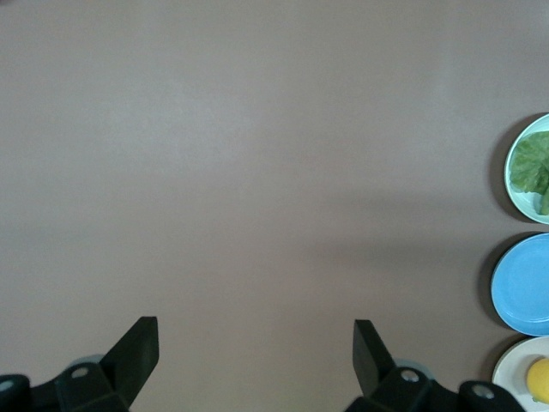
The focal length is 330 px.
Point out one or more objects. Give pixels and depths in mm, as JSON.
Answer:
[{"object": "lettuce", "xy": [532, 167], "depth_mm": 587}]

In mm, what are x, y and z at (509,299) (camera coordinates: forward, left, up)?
(624, -441, -171)

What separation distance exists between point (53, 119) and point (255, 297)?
0.50 metres

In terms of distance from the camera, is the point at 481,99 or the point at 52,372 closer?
the point at 481,99

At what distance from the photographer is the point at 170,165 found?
0.61 meters

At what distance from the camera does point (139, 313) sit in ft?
2.14

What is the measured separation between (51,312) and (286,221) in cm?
50.2

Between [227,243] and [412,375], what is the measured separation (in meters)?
0.54

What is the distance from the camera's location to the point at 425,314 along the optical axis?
0.64m

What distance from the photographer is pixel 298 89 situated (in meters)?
0.59

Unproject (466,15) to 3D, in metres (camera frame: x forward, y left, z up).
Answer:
(0.565, -0.324, 0.332)

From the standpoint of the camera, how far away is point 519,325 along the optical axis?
0.63m

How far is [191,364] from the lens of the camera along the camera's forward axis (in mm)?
666

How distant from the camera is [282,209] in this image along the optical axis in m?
0.62

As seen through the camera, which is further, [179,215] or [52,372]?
[52,372]

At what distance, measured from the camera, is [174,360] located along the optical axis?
665mm

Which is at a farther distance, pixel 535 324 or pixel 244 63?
pixel 535 324

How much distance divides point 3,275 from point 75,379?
0.72 m
